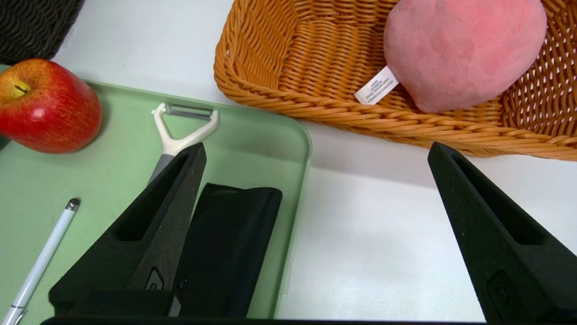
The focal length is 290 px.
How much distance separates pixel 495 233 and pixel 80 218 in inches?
12.43

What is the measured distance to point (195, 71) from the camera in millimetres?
332

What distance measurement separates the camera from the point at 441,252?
266mm

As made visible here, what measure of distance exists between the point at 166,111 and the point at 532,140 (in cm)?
31.7

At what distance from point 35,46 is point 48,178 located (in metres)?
0.146

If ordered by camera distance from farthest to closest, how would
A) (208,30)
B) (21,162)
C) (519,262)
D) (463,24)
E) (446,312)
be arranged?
(208,30) → (21,162) → (446,312) → (463,24) → (519,262)

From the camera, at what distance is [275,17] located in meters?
0.291

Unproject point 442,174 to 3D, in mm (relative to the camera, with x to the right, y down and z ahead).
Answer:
(60, 3, 115)

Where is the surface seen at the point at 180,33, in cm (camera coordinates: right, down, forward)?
(-13.4, -16.2, 35.6)

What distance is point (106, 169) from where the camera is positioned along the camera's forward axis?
0.290 meters

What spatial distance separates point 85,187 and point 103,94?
0.107 m

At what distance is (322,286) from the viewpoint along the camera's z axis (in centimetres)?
25.2

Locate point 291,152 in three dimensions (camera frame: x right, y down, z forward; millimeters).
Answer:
(1, -13, 294)

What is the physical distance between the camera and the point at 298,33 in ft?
1.059

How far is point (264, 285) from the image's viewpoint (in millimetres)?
250

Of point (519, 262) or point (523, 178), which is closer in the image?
point (519, 262)

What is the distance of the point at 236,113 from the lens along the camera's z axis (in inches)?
12.16

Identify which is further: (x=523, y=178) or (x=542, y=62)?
(x=523, y=178)

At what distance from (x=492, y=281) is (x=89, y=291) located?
0.103 metres

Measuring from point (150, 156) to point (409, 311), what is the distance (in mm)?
279

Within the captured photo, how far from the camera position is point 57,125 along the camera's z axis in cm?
24.4

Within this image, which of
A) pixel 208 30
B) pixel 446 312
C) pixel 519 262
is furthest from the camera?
pixel 208 30

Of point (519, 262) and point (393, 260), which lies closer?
point (519, 262)
